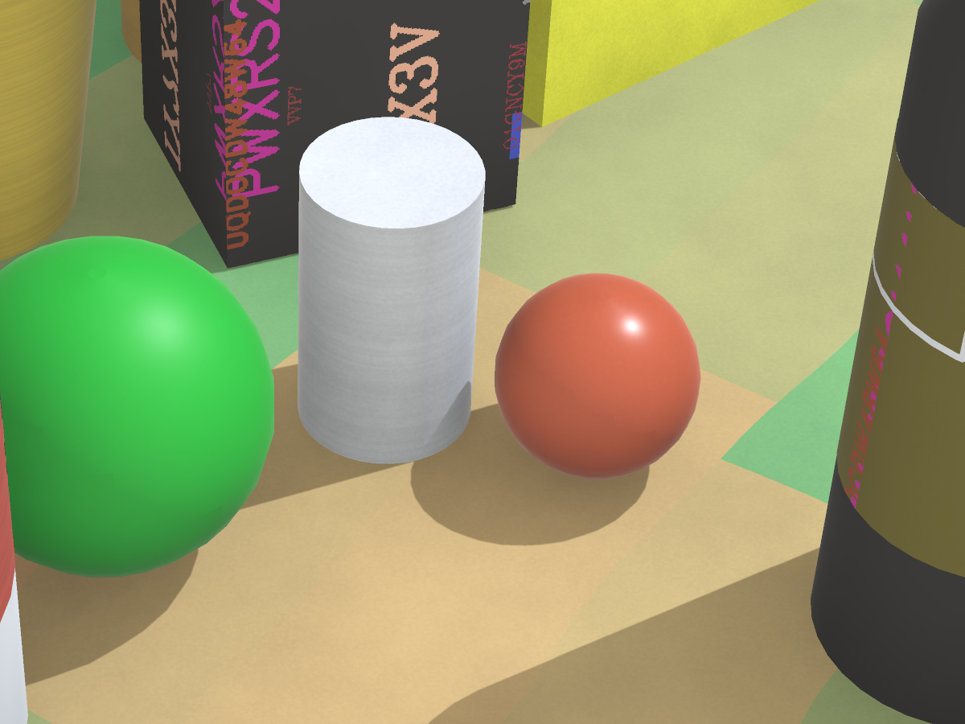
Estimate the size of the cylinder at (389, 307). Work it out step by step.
True size ≈ 7.3 cm
Endpoints: (388, 463), (392, 117)
Apparent size = sqrt((392 - 388)^2 + (463 - 117)^2) = 346 px
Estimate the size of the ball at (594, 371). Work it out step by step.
True size ≈ 4.2 cm
Endpoints: (551, 284), (643, 468)
Apparent size = sqrt((643 - 551)^2 + (468 - 284)^2) = 206 px
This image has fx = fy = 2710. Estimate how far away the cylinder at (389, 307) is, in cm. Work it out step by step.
Distance = focal length * true size / apparent size = 2710 * 7.3 / 346 = 57.2 cm
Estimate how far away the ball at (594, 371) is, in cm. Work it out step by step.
Distance = focal length * true size / apparent size = 2710 * 4.2 / 206 = 55.3 cm
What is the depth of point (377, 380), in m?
0.557
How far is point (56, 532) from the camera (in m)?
0.508
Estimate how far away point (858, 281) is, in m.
0.627
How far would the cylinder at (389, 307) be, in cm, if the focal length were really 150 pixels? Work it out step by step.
Distance = focal length * true size / apparent size = 150 * 7.3 / 346 = 3.2 cm
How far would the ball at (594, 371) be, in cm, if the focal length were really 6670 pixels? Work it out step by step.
Distance = focal length * true size / apparent size = 6670 * 4.2 / 206 = 136.0 cm
